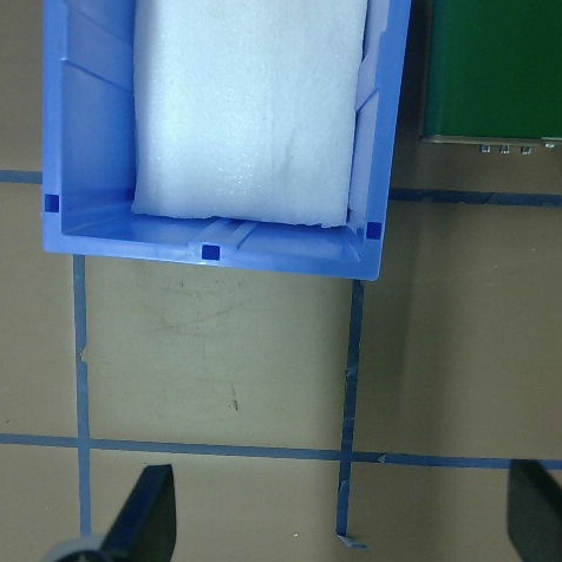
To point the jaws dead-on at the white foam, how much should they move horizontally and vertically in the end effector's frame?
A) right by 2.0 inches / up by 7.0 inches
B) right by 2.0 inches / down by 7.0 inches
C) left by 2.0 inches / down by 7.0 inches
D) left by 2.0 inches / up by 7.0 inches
D
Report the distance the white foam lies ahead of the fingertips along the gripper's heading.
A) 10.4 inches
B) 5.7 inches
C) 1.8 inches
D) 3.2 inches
A
